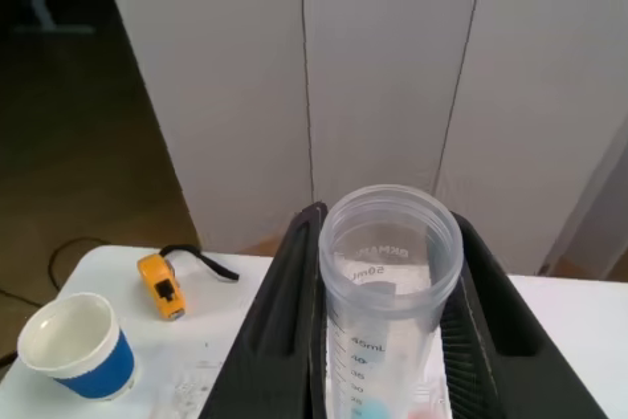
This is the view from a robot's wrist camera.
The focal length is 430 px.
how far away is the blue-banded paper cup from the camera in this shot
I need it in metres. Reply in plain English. The distance from the camera to the blue-banded paper cup comes out to 0.371m.
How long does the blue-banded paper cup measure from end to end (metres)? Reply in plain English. Taking its longest dimension, the blue-banded paper cup measures about 0.099m.
